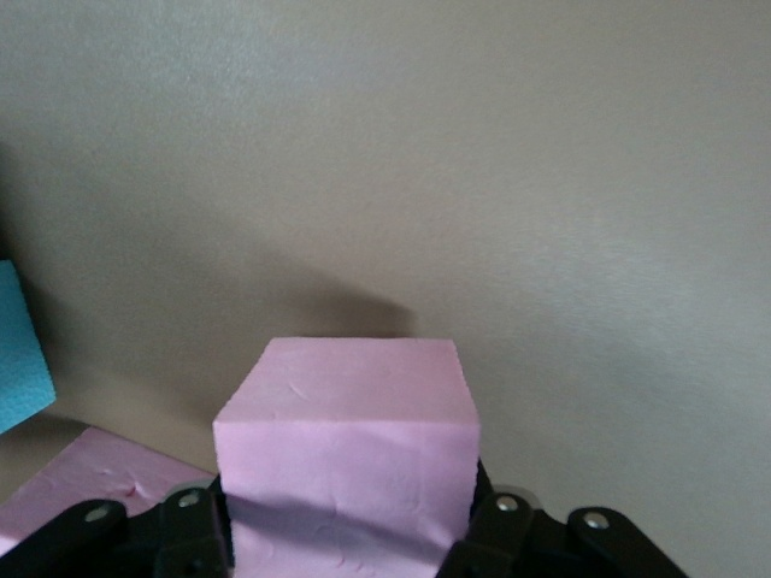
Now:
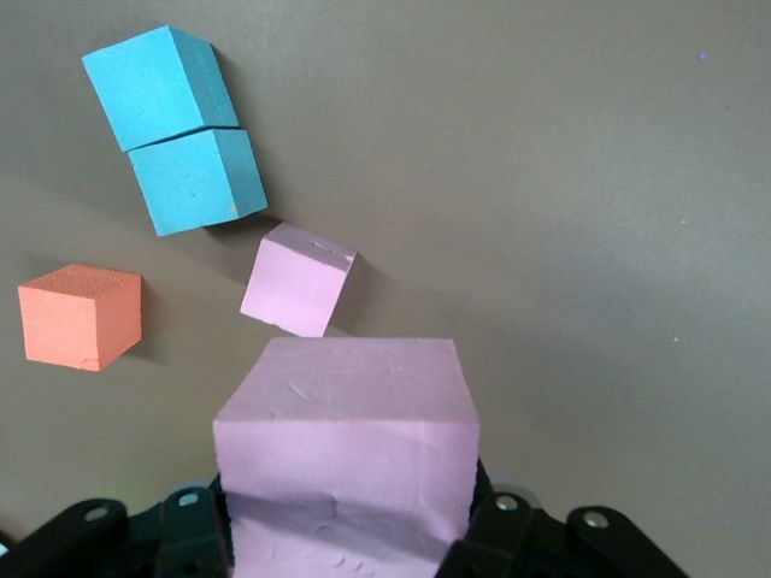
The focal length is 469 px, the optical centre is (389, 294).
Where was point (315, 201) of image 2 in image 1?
[151, 394]
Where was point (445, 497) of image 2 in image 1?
moved
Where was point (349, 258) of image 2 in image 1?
hidden
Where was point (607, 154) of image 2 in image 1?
[682, 341]
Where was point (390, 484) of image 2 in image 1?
moved
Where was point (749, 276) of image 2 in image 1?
out of view
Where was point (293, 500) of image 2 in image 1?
moved
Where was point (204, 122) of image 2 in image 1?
out of view
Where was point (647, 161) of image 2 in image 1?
[746, 356]
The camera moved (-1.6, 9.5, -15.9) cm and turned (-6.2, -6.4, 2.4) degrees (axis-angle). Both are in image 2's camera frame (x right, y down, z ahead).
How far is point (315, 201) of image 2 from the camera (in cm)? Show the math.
Match in image 1: (151, 394)
Lens distortion: small
With the camera's turn undone = (151, 394) rotated by (6.2, 6.4, -2.4) degrees = (220, 347)
Parallax in y = 347 − 201 = 146 px
Pixels from centre = 347 − 294 = 53 px
Depth = (focal length × move down − pixels from centre × move ahead) ÷ parallax = (469 × 9.5 − 53 × (-15.9)) ÷ 146 = (4455.5 − (-842.7)) ÷ 146 = 5298.2 ÷ 146 = 36.3 cm
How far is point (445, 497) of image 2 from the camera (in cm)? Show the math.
Match in image 1: it moved, so can't triangulate
Depth ≈ 11.6 cm
